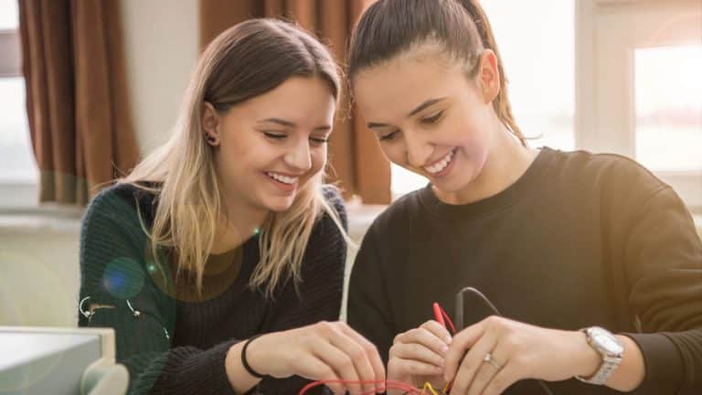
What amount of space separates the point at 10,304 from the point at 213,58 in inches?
53.8

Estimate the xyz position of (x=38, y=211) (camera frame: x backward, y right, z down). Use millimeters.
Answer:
(-2469, -1071, 49)

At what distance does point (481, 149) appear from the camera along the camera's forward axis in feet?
3.62

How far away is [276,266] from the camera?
1.39m

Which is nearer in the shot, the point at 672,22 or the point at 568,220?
the point at 568,220

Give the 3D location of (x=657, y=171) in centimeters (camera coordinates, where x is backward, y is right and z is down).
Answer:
(-206, 88, -7)

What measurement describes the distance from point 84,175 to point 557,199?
1.67 metres

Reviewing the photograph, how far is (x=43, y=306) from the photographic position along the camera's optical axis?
226cm

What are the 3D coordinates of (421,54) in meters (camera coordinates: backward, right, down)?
(-1.07, 0.11, -0.21)

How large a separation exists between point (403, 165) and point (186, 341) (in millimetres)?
565

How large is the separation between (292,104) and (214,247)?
35 centimetres

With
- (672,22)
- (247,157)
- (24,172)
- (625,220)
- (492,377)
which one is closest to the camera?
(492,377)

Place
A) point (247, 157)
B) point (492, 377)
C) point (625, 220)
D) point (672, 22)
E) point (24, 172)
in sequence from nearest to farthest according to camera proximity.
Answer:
point (492, 377) → point (625, 220) → point (247, 157) → point (672, 22) → point (24, 172)

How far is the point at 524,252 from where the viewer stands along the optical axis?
1.13 metres

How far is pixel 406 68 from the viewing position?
106cm

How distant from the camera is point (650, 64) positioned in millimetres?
2023

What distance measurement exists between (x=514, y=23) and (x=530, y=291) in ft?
4.01

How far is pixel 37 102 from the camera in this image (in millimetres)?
2318

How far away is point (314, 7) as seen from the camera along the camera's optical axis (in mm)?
2061

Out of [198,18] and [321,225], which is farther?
[198,18]

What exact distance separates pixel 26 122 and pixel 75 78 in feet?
0.82

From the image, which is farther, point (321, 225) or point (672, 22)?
point (672, 22)

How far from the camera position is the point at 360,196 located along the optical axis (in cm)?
205
